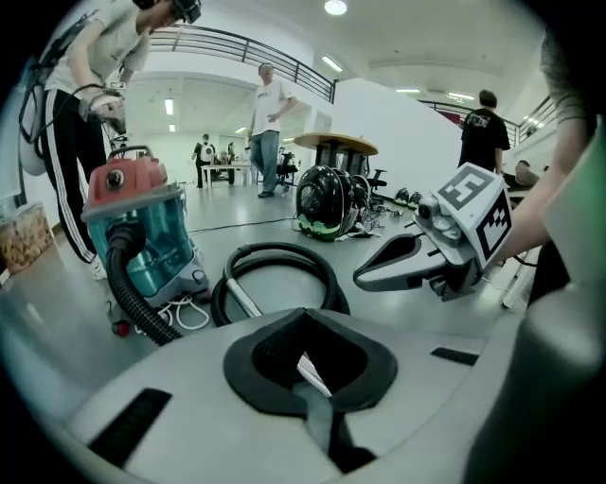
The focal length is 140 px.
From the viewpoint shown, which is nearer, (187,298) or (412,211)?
(187,298)

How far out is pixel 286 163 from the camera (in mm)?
2414

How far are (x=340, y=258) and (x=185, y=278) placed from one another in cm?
66.3

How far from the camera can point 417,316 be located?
41.5 centimetres

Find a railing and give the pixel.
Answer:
(237, 47)

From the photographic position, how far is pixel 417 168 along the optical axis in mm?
2643

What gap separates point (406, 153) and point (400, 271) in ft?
13.174

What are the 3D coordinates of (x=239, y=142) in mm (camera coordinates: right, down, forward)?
(-2801, -4249, 5225)

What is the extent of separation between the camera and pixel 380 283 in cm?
14.1

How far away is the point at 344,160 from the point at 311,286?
3688mm

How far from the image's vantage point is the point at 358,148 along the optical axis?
4.364 ft

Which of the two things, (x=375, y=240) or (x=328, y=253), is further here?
(x=375, y=240)

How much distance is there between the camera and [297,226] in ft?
3.446

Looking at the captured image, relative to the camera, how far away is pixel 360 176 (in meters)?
1.097

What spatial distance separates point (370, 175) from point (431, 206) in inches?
152.57

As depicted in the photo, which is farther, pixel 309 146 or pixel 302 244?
pixel 309 146

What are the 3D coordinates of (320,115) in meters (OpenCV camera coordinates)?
(0.500, -3.700, 3.472)

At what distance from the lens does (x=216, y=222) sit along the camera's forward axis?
3.249 feet
